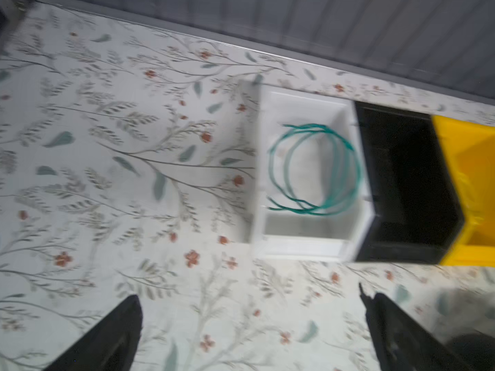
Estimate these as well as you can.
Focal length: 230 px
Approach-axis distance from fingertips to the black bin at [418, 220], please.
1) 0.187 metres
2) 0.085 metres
1) 0.187 metres
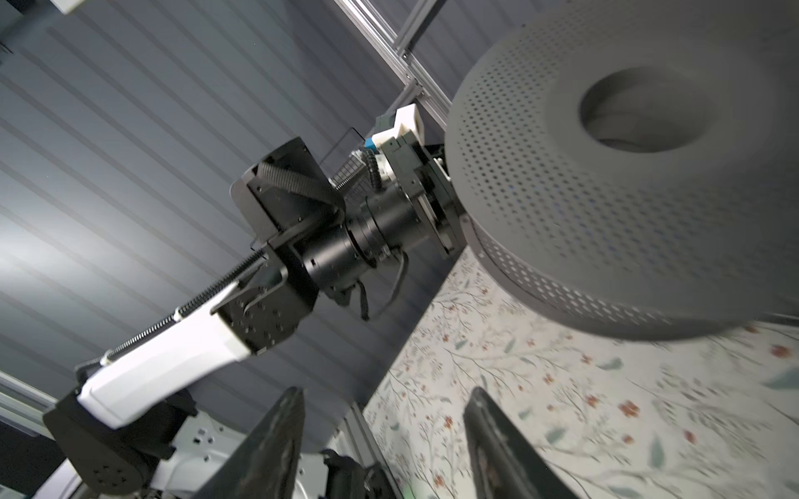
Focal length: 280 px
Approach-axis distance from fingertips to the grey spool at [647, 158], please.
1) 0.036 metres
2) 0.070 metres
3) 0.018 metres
2) 0.070 metres
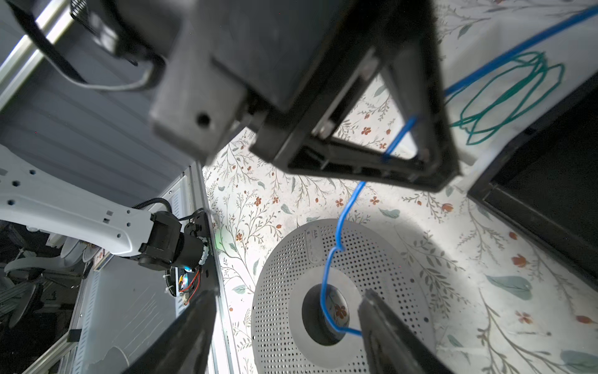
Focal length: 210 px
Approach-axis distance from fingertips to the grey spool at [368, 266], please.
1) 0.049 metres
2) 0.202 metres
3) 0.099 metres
3) 0.099 metres
